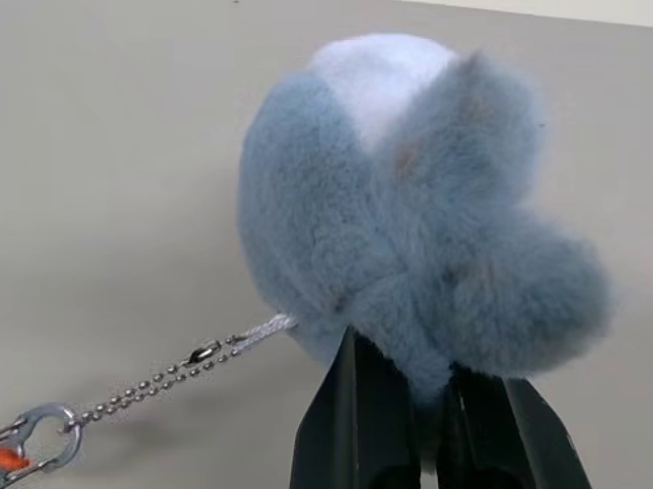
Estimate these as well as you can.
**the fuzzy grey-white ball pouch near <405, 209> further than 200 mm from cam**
No

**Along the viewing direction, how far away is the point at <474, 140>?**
67 mm

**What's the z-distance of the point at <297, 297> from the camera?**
90 mm

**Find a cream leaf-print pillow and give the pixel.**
Cream leaf-print pillow not found

